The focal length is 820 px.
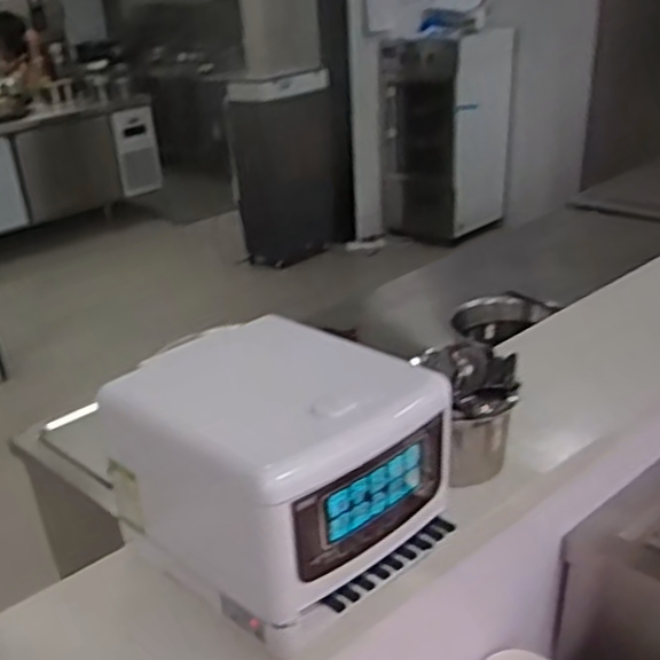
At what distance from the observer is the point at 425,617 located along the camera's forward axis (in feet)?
3.59

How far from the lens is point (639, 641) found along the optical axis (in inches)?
45.26

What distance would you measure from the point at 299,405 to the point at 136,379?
17.2cm

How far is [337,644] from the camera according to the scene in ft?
3.41

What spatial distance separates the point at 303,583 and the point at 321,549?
3.6 cm

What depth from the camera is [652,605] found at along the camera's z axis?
1.12 m

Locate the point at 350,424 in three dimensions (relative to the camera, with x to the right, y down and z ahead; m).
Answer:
(0.020, 0.100, 0.846)

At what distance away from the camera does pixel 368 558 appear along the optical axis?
778mm

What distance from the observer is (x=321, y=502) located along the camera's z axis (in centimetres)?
70.7

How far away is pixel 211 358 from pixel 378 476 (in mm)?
229

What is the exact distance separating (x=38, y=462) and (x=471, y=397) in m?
0.81

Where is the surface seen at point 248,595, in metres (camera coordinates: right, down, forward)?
(-0.078, 0.251, 0.744)

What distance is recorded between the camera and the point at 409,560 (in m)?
0.80

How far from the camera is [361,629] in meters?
1.06

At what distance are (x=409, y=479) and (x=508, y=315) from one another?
3.197 feet

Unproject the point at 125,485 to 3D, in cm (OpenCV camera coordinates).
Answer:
(-21.5, 16.2, 83.3)

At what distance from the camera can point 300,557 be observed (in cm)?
70.1
